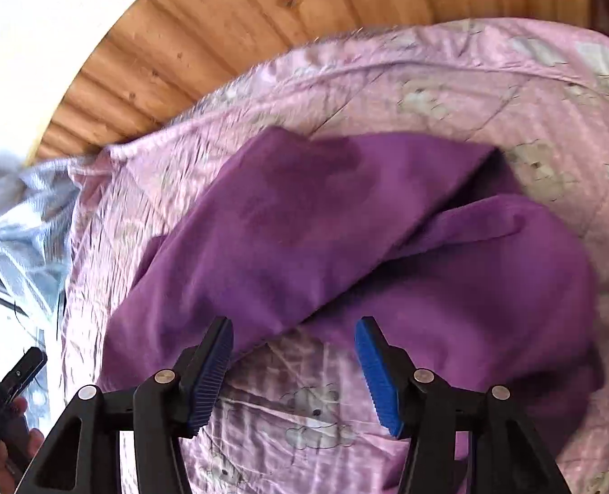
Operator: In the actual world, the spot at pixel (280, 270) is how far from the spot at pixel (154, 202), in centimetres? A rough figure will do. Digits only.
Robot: 31
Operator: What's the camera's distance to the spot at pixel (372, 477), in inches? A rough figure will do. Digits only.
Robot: 6
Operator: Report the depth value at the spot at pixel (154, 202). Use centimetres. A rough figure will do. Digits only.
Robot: 36
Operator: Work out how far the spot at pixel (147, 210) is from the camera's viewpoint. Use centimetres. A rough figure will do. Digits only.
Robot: 37
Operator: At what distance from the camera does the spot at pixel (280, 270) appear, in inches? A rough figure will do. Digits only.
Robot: 6
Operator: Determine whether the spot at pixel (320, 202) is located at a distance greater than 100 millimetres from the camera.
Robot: yep
